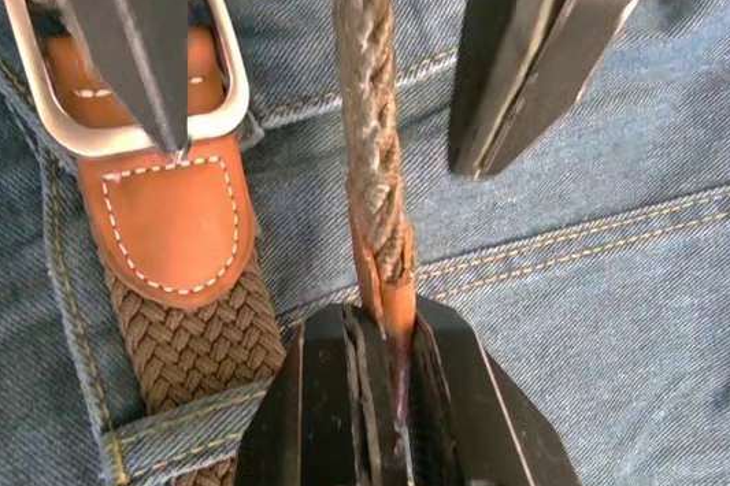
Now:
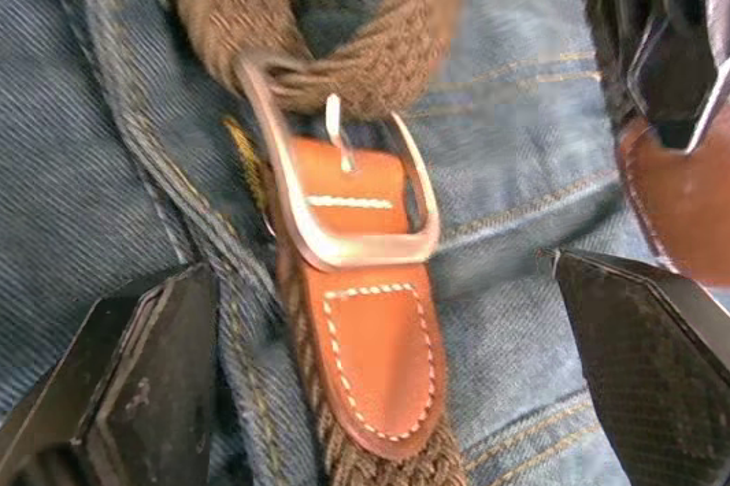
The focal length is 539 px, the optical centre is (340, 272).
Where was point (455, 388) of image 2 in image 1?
[285, 243]
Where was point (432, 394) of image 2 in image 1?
[234, 254]
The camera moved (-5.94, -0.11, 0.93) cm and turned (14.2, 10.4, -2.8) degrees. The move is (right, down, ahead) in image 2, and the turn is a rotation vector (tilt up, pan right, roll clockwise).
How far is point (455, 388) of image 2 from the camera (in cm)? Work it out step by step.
Match in image 1: (285, 243)
Lens distortion: small
With the camera's turn undone = (285, 243) rotated by (-14.2, -10.4, 2.8) degrees = (179, 374)
Shift in x = 179 − 455 = -276 px
Pixels from centre = 179 − 340 = -161 px
Depth = (focal length × move right − pixels from centre × move ahead) / shift = (539 × (-5.94) − (-161) × 0.93) / (-276) = (-3201.66 − (-149.73)) / (-276) = -3051.93 / (-276) = 11.1 cm
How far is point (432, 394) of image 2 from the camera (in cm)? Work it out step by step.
Match in image 1: (234, 254)
Lens distortion: small
With the camera's turn undone = (234, 254) rotated by (-14.2, -10.4, 2.8) degrees = (121, 384)
Shift in x = 121 − 432 = -311 px
Pixels from centre = 121 − 340 = -219 px
Depth = (focal length × move right − pixels from centre × move ahead) / shift = (539 × (-5.94) − (-219) × 0.93) / (-311) = (-3201.66 − (-203.67)) / (-311) = -2997.99 / (-311) = 9.6 cm
